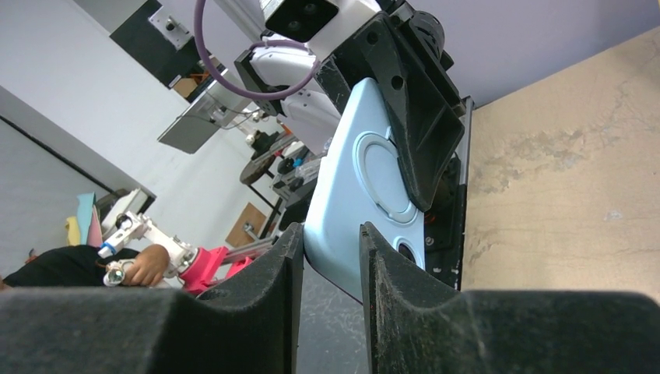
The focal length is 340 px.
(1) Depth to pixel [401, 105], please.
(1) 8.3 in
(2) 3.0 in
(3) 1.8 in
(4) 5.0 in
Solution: 1
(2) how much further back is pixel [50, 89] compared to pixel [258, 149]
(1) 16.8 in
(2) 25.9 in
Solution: 1
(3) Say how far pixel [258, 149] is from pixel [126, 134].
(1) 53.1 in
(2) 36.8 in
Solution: 1
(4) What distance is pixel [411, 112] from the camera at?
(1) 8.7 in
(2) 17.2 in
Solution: 1
